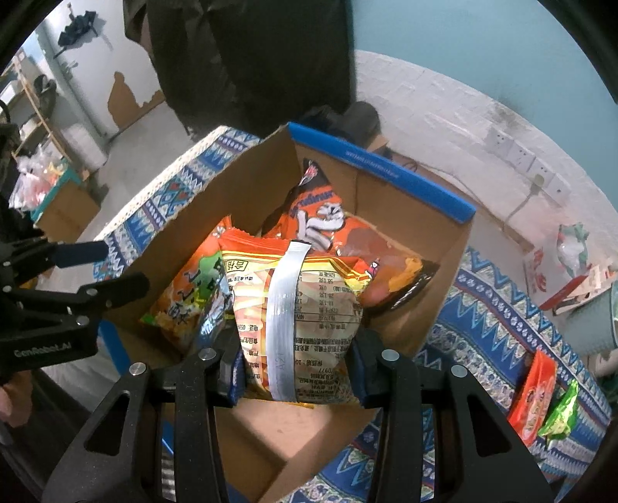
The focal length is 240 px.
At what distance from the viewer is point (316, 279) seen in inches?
3.48

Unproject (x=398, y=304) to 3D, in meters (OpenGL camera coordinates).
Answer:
(0.072, -0.037, -0.163)

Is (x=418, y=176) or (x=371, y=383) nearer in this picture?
(x=371, y=383)

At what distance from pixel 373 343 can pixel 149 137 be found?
1.882m

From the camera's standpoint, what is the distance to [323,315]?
8.3cm

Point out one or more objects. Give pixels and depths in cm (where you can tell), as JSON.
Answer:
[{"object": "box", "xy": [386, 170], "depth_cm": 20.4}, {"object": "green packet", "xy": [560, 414]}, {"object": "red packet", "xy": [531, 399]}, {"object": "yellow-and-orange packet", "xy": [305, 310], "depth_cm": 8.3}, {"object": "patterned cloth", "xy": [483, 310], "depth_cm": 20.8}]

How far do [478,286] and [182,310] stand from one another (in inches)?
12.77

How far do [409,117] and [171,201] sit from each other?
0.757 meters

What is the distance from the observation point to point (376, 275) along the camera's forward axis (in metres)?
0.150

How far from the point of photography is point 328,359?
3.23 inches

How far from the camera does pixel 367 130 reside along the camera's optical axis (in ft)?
2.362

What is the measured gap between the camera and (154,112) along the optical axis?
5.109ft

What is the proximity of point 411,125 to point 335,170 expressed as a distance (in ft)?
2.122

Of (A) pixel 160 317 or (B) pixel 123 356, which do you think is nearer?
(B) pixel 123 356

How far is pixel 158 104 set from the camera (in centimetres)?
164.8

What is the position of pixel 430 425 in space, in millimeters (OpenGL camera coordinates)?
(129, -171, -166)

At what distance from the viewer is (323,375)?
0.269 feet

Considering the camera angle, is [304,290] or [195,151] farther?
[195,151]
